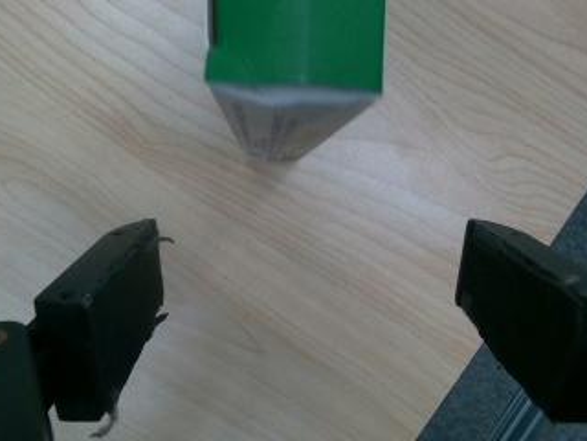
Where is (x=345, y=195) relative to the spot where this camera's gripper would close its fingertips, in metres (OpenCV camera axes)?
(0.022, -0.019, 0.094)

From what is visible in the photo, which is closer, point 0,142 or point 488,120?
point 0,142

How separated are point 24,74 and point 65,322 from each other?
0.174 m

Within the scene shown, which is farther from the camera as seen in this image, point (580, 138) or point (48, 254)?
point (580, 138)

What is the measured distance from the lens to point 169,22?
0.189 metres

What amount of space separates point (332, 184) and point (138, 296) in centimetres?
13.9

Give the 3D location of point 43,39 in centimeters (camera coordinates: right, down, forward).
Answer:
(-11.9, -8.6, 18.3)

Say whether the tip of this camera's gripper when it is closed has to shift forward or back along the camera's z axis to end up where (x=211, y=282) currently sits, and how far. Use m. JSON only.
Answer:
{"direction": "forward", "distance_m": 0.090}

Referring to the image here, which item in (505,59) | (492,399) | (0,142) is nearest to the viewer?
(0,142)

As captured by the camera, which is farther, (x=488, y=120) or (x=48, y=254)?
(x=488, y=120)

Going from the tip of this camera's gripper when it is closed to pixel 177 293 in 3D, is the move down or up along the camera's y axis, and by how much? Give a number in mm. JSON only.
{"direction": "down", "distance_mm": 30}

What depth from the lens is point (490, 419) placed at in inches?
38.52

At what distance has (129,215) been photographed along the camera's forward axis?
195 millimetres

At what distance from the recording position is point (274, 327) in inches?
8.19

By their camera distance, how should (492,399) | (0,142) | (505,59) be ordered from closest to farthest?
(0,142) < (505,59) < (492,399)

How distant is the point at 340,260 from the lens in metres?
0.209

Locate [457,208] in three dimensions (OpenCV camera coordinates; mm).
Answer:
(87, -6, 214)

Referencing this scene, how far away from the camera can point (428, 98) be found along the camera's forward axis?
20.7cm

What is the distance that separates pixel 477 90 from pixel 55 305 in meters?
0.215

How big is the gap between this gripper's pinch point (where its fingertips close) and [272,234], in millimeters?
92

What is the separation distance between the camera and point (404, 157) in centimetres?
20.8

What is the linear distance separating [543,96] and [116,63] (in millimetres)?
219

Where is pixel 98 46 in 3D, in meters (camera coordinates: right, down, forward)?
(-0.094, -0.083, 0.186)

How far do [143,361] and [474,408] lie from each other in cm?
99.6

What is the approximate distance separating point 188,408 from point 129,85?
16.7 centimetres

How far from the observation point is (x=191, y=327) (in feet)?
0.666

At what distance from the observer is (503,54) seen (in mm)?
210
